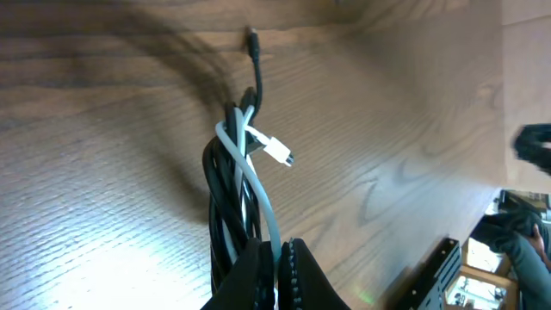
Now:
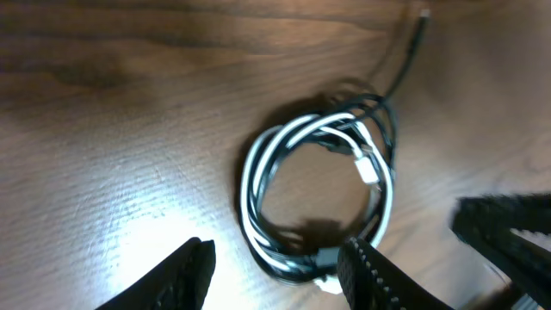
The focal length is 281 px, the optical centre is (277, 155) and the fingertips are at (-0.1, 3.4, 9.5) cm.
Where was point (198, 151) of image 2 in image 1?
[104, 178]
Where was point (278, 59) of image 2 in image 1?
[173, 89]
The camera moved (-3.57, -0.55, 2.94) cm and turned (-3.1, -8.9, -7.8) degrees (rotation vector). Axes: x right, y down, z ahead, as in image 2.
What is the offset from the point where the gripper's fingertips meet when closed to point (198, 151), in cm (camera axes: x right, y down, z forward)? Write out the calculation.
Same point in image 1: (104, 178)
Lens distortion: small
Without the rotation = (104, 178) rotated by (3.1, 8.9, 7.8) degrees = (159, 143)
Disparity in x = 159 - 198 = -39 px
Pixels from centre = 159 - 277 = -118 px
Depth = (focal length · move right - pixels from centre · move ahead) / disparity = (281 · (-3.57) - (-118) · 2.94) / (-39) = (-1003.17 - (-346.92)) / (-39) = -656.25 / (-39) = 16.8 cm
Right of the camera = (x - centre x) · depth / focal length = (198 - 277) · 16.8 / 281 = -4.7 cm
Down from the camera = (y - centre y) · depth / focal length = (151 - 155) · 16.8 / 281 = -0.2 cm
Offset = (right, down, depth) - fingertips = (-4.7, -0.2, 16.8) - (-0.1, 3.4, 9.5) = (-4.6, -3.6, 7.3) cm
Is that point where the fingertips would close? no
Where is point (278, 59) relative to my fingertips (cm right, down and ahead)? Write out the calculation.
Same point in image 1: (173, 89)
Lens distortion: small
Without the rotation = (173, 89) rotated by (3.1, 8.9, 7.8) degrees = (229, 66)
Disparity in x = 229 - 278 = -49 px
Pixels from centre = 229 - 277 = -48 px
Depth = (focal length · move right - pixels from centre · move ahead) / disparity = (281 · (-3.57) - (-48) · 2.94) / (-49) = (-1003.17 - (-141.12)) / (-49) = -862.05 / (-49) = 17.6 cm
Right of the camera = (x - centre x) · depth / focal length = (278 - 277) · 17.6 / 281 = 0.1 cm
Down from the camera = (y - centre y) · depth / focal length = (59 - 155) · 17.6 / 281 = -6.0 cm
Offset = (right, down, depth) - fingertips = (0.1, -6.0, 17.6) - (-0.1, 3.4, 9.5) = (0.2, -9.4, 8.1) cm
Is that point where the fingertips would close? no
